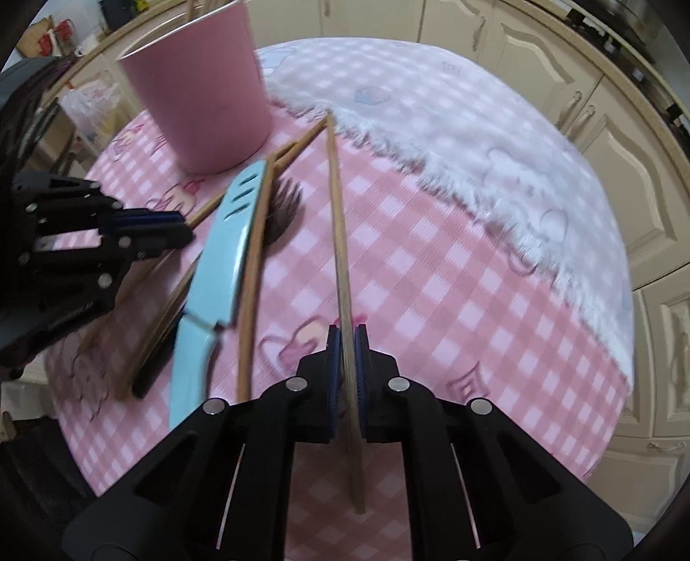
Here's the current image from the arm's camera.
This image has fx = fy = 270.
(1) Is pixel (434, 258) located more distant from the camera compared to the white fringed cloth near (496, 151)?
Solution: no
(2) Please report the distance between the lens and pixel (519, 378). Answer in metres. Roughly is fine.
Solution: about 0.12m
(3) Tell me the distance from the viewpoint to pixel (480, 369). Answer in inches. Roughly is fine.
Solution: about 5in
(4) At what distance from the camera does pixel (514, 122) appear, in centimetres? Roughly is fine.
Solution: about 18cm
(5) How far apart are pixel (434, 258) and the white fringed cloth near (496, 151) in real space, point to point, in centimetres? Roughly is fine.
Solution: about 11cm
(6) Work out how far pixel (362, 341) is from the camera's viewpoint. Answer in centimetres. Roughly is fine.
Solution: about 11cm
